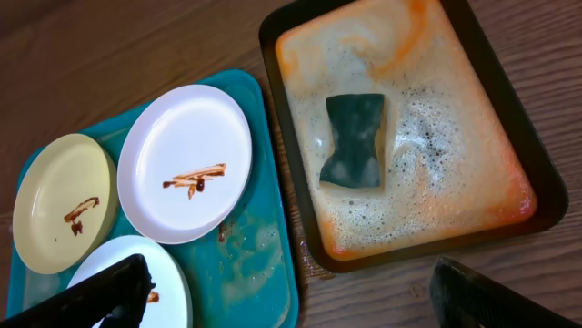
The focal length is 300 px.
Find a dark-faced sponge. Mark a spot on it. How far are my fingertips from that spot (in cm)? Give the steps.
Where the fingertips would meet: at (287, 271), depth ≈ 9.5 cm
Dark-faced sponge: at (350, 169), depth ≈ 25.9 cm
Forward = object depth − fingertip depth = 25.9 − 9.5 = 16.4 cm
Right of the fingertips ≈ 5.5 cm
Down from the fingertips ≈ -2.9 cm
Total distance = √(forward² + right² + down²) = √(16.4² + 5.5² + (-2.9)²) = 17.5 cm
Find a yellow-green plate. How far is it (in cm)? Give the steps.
Pixel: (69, 177)
Edge pixels: (33, 269), (96, 143)
Size in the image = √((96 − 33)² + (269 − 143)²) = 141 px
Physical size ≈ 18.5 cm
Depth = focal length × physical size ÷ size in the image = 300 × 18.5 ÷ 141 = 39.4 cm
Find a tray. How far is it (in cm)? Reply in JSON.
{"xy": [235, 263], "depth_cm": 30.7}
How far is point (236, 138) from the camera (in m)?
0.336
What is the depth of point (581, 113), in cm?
23.6
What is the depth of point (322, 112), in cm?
30.3
